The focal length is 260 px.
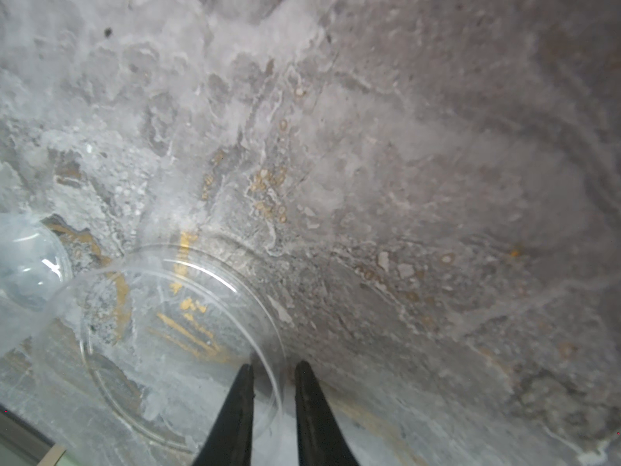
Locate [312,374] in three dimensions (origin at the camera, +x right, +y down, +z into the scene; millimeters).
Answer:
(0, 43, 86)

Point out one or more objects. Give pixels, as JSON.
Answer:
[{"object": "clear round glass vessel", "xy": [177, 331]}]

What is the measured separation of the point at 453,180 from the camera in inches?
3.19

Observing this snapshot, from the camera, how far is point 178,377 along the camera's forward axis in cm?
10.1

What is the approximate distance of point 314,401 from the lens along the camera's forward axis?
74 millimetres

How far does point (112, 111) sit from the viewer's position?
0.077 meters

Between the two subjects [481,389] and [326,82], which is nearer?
[326,82]

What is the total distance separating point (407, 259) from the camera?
0.087 m

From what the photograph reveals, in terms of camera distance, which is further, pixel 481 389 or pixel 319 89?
pixel 481 389

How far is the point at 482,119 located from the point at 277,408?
0.112 m

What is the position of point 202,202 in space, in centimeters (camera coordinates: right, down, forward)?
(-3.7, -1.0, 8.4)

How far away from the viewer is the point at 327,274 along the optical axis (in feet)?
0.291

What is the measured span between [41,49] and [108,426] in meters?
0.145

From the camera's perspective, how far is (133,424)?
10.8 centimetres

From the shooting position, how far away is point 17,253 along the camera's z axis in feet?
0.296

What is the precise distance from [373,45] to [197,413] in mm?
138

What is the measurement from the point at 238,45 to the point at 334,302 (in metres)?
0.081

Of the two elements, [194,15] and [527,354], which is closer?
[194,15]
